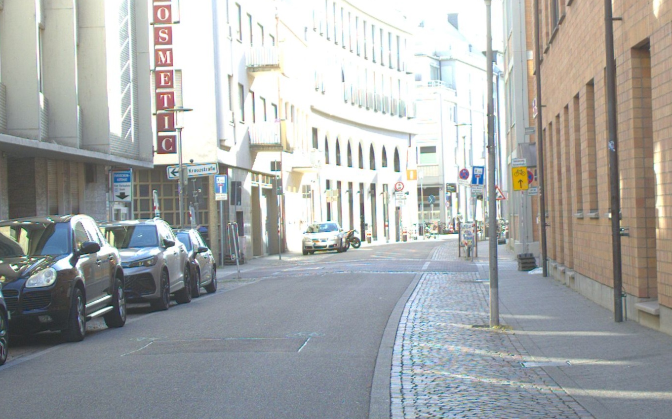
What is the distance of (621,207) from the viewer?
24858 mm

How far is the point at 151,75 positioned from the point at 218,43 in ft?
38.8

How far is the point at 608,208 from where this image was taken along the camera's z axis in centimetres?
2723

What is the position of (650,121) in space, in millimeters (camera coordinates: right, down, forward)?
(3945, -1103, 21285)

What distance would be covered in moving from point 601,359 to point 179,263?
43.8 ft

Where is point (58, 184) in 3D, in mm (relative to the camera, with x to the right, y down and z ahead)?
(-6038, -547, 36773)

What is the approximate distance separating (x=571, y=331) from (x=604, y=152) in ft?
23.3

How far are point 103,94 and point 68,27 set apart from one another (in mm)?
3768

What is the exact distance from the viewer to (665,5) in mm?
19677

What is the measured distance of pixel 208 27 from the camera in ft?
191

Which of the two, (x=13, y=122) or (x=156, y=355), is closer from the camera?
(x=156, y=355)

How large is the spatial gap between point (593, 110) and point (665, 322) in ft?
33.9

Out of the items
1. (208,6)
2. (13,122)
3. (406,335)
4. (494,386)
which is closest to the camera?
(494,386)

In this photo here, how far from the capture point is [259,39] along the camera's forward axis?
66533mm

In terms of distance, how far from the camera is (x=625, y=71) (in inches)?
865

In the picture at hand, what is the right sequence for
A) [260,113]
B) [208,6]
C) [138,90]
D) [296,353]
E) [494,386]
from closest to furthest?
[494,386]
[296,353]
[138,90]
[208,6]
[260,113]

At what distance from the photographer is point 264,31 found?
69.2 m

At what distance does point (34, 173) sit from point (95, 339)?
49.5 ft

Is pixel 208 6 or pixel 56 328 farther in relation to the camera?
pixel 208 6

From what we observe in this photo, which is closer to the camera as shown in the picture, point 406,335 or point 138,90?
point 406,335

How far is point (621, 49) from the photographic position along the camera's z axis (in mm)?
21850

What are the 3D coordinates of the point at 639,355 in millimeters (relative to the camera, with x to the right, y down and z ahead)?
(3104, 1486, 17321)

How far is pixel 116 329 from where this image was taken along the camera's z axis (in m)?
24.0
